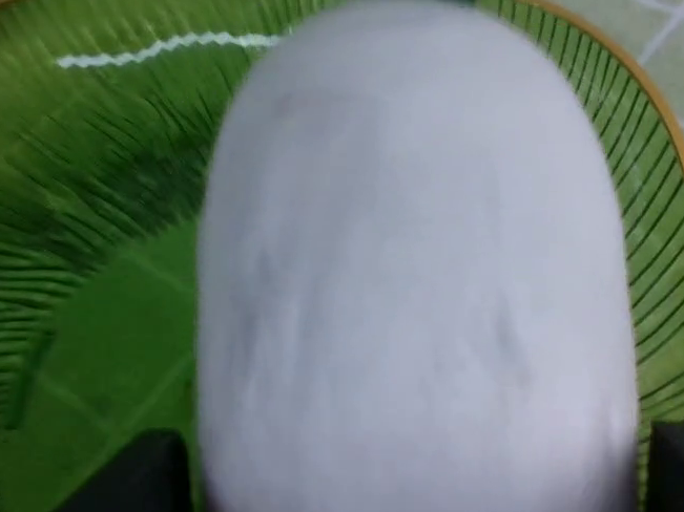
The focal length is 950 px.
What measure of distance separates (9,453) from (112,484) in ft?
0.498

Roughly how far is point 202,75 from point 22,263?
0.240 ft

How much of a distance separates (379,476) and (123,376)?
16.7 cm

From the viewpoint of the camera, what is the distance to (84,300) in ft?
0.857

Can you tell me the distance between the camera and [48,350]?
254 mm

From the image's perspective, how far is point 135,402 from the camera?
9.49 inches

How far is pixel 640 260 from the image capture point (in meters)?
0.214

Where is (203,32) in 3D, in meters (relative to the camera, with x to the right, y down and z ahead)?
(-0.040, -0.064, 0.275)

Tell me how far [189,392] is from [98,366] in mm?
27

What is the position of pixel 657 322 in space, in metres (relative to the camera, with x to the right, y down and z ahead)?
(0.069, 0.015, 0.207)

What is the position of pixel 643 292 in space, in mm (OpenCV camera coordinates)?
(68, 8, 211)

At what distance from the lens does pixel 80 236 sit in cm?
27.2

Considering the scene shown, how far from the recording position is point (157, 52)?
10.92 inches

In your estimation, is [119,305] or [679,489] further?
[119,305]

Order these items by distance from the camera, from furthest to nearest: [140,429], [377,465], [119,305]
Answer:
[119,305] > [140,429] > [377,465]

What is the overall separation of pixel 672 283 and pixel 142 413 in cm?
13.0

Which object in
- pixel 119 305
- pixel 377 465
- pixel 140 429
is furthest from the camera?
pixel 119 305

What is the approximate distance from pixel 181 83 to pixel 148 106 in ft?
0.039

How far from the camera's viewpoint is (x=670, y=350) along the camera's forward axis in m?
0.201

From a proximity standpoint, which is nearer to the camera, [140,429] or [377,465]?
[377,465]

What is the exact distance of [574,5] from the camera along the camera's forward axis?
30.4cm

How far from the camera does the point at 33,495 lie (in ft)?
0.759

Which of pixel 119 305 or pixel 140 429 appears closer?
pixel 140 429
